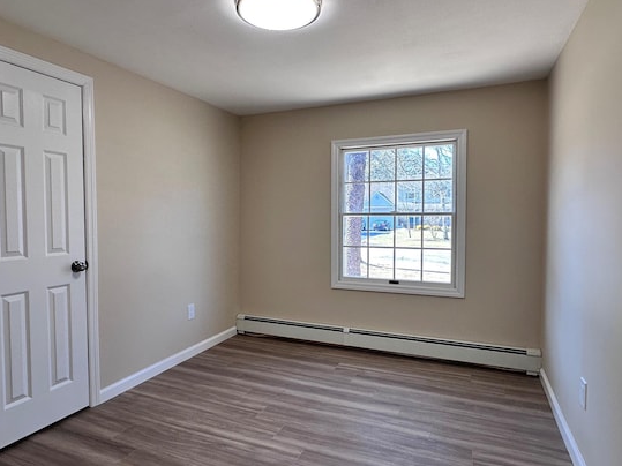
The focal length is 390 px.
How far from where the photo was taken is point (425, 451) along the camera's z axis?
7.32 feet

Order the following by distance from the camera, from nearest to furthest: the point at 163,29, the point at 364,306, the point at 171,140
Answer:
the point at 163,29 < the point at 171,140 < the point at 364,306

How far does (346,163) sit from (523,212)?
162 cm

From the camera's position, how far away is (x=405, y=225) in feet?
12.2

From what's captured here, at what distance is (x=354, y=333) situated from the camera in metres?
3.84

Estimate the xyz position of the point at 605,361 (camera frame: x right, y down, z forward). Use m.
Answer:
(1.26, 0.55, 1.73)

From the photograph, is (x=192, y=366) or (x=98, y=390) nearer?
(x=98, y=390)

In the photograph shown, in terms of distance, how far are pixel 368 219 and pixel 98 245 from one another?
2.40 metres

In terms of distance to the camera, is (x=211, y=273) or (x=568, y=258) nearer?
(x=568, y=258)

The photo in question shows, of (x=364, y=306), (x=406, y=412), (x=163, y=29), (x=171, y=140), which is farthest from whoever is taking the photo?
(x=364, y=306)

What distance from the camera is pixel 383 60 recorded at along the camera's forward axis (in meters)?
2.73

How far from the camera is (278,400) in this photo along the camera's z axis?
279 centimetres

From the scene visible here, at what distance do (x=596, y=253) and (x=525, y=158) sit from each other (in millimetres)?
1649

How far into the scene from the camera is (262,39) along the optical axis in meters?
2.35

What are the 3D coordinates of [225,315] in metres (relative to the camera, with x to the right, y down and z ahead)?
(-0.92, 0.89, 4.12)

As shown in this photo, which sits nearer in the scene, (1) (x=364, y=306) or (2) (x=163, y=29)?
(2) (x=163, y=29)

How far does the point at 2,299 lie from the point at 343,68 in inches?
104

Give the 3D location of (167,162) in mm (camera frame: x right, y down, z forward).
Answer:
(-1230, -608, 3243)

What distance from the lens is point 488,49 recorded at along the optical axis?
2.58 metres

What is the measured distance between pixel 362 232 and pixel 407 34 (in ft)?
6.43

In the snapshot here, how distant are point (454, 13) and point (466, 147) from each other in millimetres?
1541

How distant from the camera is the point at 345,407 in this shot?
2.71m

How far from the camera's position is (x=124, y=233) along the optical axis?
2.85 meters
